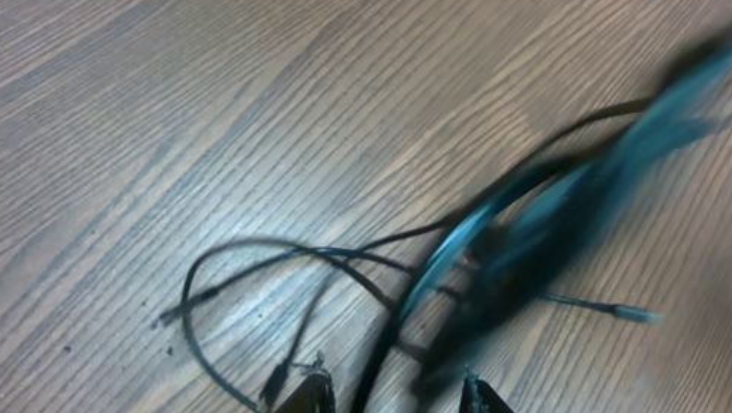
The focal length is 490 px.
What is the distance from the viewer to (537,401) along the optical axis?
33.9cm

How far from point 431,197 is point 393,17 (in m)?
0.161

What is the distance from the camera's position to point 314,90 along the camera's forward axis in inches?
15.05

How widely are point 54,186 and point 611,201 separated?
41.5 centimetres

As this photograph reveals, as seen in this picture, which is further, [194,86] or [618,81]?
[618,81]

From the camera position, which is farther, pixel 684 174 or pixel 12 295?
pixel 684 174

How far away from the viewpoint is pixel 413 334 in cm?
33.8

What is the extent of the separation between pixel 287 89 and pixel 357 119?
0.057 metres

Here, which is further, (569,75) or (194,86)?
(569,75)

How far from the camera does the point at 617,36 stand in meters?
0.460

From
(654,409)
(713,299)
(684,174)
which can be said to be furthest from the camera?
(684,174)

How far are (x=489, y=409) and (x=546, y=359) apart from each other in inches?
12.13

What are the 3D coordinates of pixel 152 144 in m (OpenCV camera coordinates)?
(-0.146, -0.042, 0.347)

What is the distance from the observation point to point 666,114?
1.452 ft

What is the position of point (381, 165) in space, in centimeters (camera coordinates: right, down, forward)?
(1.3, -3.1, 37.4)

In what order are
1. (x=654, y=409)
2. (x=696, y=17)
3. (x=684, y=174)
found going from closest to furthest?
(x=654, y=409) < (x=684, y=174) < (x=696, y=17)

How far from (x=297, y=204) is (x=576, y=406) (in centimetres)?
25.2

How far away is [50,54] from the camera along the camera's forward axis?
354 mm

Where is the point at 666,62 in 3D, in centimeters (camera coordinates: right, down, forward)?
(29.6, -14.2, 46.3)

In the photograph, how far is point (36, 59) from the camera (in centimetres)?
35.2

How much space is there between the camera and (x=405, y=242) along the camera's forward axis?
14.11 inches

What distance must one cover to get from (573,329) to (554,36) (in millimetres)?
265

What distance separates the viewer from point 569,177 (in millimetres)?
401
